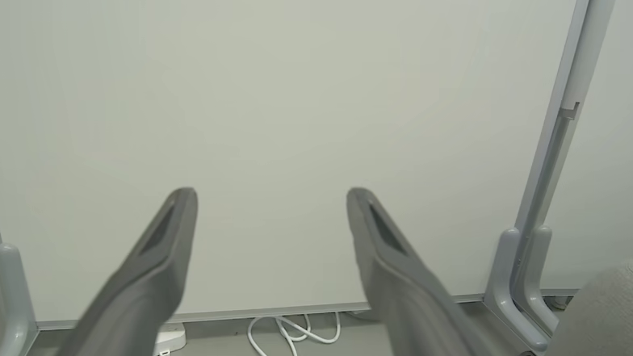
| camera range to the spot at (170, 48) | 57.7 cm |
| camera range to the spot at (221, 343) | 80.1 cm |
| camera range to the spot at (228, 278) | 74.7 cm |
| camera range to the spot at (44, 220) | 62.8 cm |
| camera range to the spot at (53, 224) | 63.4 cm |
